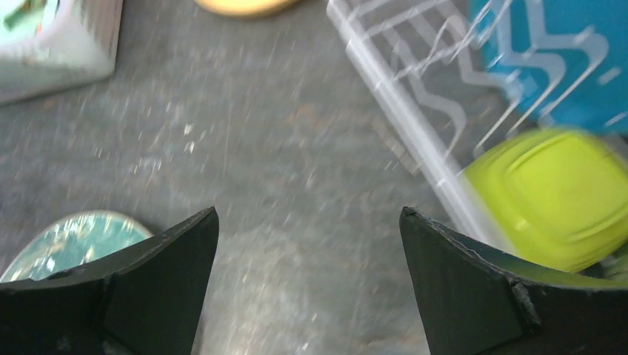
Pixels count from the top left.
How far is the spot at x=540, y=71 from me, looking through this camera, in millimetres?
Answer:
252 millimetres
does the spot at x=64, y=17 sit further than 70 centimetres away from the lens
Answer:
no
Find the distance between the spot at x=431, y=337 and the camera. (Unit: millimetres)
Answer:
113 millimetres
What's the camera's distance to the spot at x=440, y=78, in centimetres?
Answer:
31.9 centimetres
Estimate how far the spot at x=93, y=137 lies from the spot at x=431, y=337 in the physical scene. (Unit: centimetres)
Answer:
43.4 centimetres
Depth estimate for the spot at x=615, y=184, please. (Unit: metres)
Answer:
0.193 metres
